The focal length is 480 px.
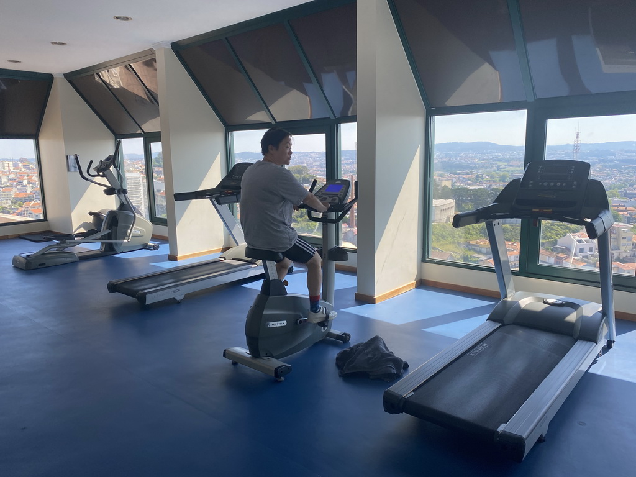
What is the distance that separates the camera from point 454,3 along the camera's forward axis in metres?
4.14

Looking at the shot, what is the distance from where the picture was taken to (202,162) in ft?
23.2

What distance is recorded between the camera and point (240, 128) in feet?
23.5

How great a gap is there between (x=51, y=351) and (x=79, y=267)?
3.19 metres

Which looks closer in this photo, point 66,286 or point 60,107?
point 66,286

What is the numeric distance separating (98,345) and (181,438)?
65.3 inches

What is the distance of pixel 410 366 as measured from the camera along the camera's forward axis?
334cm

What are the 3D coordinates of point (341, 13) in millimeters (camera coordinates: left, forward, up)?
(-235, 4793, 2261)

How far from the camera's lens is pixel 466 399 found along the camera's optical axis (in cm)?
252

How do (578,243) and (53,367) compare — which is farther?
(578,243)

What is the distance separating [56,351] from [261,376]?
1.70 m

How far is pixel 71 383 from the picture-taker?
3.17 metres

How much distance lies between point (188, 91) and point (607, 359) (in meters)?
5.99

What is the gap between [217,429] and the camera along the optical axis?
2.62 m

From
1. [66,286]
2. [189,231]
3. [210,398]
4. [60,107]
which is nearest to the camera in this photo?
[210,398]

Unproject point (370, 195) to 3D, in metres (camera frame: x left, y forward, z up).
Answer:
(-0.51, 4.62, 0.41)

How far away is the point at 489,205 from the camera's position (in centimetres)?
357

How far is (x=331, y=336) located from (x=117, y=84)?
247 inches

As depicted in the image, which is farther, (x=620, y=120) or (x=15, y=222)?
(x=15, y=222)

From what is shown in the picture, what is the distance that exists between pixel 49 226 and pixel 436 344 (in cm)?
878

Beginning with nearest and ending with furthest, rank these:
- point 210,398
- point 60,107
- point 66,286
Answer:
1. point 210,398
2. point 66,286
3. point 60,107

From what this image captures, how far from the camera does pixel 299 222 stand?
685 cm

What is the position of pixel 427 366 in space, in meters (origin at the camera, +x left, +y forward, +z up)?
(-0.66, 2.87, -0.77)
